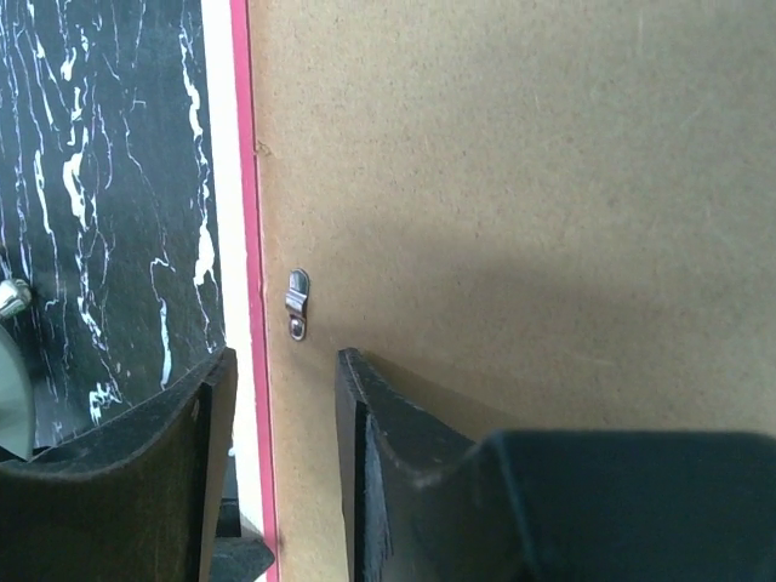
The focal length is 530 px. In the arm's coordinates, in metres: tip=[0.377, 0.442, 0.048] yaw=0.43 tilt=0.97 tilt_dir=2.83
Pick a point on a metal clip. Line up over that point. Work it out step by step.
Metal clip: at (296, 296)
Spot straight below the gripper: (330, 341)
Offset right in the image ≈ -0.013 m
Offset up in the image ≈ 0.012 m
Image right, in the arm's axes = (cos(yaw), sin(yaw)) = (cos(0.43), sin(0.43)) = (0.909, 0.417)
Image up, in the arm's axes = (-sin(yaw), cos(yaw)) = (-0.417, 0.909)
Move = offset right * image right + offset up * image up = -0.013 * (0.909, 0.417) + 0.012 * (-0.417, 0.909) = (-0.017, 0.005) m
Goal = tip + move = (0.377, 0.442) + (-0.017, 0.005) = (0.360, 0.447) m
Distance to move = sqrt((-0.017)^2 + 0.005^2) = 0.018 m
Already lined up (within 0.02 m)? 0.018 < 0.02, so yes
